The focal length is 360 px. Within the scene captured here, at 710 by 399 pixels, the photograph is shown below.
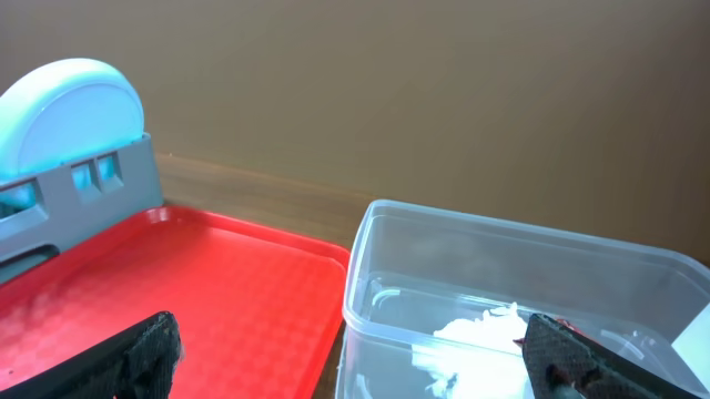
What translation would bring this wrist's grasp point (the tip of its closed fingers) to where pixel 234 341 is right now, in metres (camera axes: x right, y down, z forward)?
(-0.102, 0.090, 0.217)

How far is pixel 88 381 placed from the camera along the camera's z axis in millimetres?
63

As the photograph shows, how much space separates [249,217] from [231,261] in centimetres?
11.2

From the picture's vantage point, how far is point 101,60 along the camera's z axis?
663 millimetres

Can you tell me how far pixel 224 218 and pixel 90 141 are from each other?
0.17 m

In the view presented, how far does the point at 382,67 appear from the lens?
55.8 centimetres

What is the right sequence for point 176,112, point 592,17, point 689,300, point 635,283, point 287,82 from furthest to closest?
point 176,112, point 287,82, point 592,17, point 635,283, point 689,300

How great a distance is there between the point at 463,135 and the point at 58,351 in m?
0.55

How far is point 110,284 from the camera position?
1.167ft

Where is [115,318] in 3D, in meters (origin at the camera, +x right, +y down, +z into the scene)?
(-0.210, 0.108, 0.318)

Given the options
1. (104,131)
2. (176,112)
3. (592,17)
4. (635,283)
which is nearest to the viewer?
(635,283)

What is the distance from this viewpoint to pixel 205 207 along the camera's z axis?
0.53 metres

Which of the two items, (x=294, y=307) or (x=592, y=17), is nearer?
(x=294, y=307)

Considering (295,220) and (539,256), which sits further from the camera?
(295,220)

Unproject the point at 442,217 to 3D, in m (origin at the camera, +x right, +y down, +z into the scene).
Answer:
(0.091, 0.020, 0.362)

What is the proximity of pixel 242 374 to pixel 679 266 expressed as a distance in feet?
1.31

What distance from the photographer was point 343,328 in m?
0.34

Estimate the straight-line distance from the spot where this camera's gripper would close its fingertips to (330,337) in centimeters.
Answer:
24.9

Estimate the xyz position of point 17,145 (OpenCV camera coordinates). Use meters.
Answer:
(-0.304, -0.048, 0.324)

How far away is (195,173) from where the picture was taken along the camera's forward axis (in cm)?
64.0

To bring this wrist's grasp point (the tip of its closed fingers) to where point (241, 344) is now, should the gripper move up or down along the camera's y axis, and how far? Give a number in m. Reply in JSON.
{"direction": "down", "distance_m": 0.092}

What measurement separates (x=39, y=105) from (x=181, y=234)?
193mm

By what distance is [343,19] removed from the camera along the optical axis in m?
0.54

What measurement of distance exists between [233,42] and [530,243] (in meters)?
0.54

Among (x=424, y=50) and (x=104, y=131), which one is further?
(x=424, y=50)

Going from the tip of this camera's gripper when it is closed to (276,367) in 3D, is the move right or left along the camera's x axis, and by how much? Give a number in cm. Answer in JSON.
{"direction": "left", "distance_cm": 6.1}

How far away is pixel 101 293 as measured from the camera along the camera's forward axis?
0.34 meters
